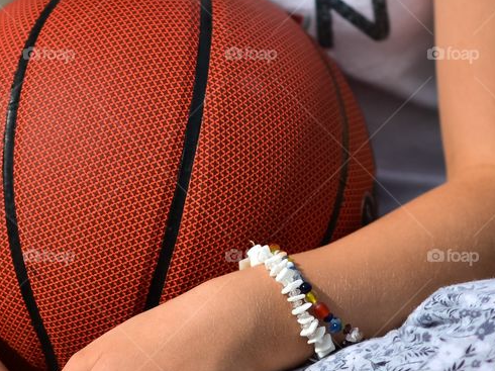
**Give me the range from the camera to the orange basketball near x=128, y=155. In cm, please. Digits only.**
74.4

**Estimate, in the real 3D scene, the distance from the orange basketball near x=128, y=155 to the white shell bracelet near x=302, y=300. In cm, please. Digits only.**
10.8

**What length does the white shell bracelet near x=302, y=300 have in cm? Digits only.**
6.3

